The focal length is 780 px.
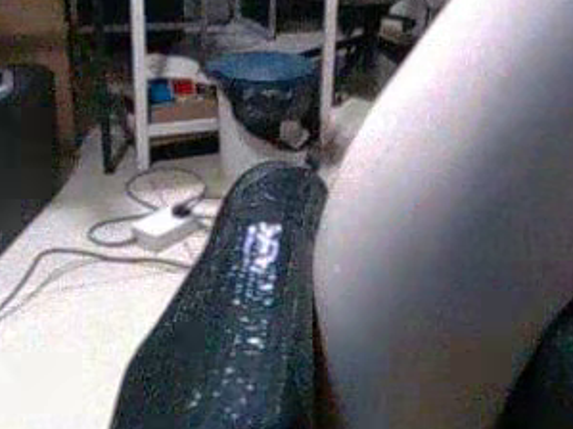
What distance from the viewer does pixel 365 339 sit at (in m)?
0.068

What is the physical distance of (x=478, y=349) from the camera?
0.209 feet

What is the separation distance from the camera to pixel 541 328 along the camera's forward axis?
63 millimetres

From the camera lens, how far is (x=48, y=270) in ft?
4.687

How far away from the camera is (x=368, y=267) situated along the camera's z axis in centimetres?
6.7

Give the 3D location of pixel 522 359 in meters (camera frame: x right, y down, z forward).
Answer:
(0.020, 0.012, 0.065)

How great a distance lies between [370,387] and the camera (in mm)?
69

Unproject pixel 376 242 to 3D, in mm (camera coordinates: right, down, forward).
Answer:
(8, 2, 66)

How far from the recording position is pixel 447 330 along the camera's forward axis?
0.063m

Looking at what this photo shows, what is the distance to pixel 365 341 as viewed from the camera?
6.8 centimetres

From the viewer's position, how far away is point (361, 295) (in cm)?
6.8

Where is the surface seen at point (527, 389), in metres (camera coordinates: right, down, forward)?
(0.020, 0.014, 0.065)

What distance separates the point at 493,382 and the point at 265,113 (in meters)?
1.556
